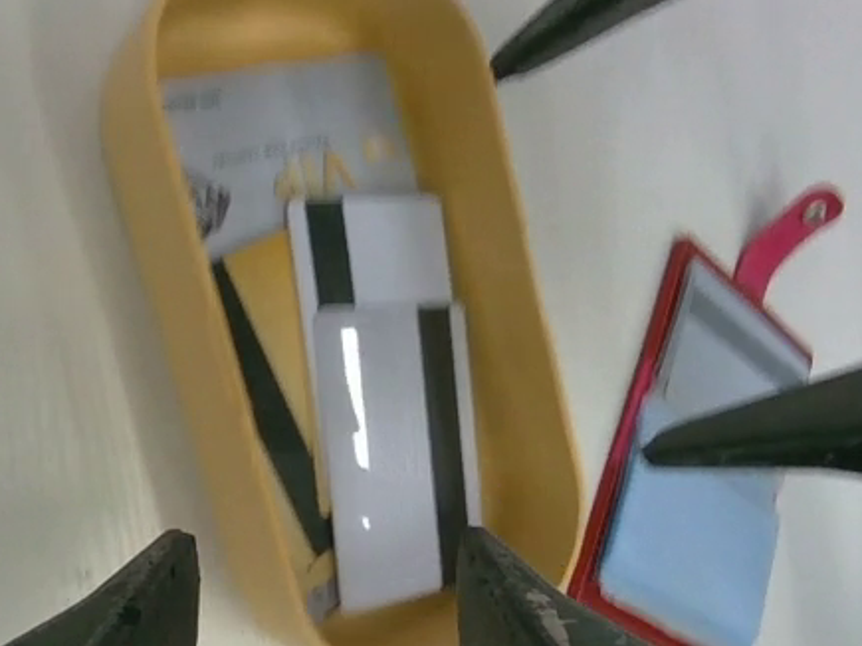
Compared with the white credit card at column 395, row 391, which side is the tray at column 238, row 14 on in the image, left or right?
left

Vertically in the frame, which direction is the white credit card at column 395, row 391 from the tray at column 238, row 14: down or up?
down

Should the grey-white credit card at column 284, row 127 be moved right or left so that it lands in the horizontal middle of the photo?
right

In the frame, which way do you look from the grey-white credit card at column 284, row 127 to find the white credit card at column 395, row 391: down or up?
down

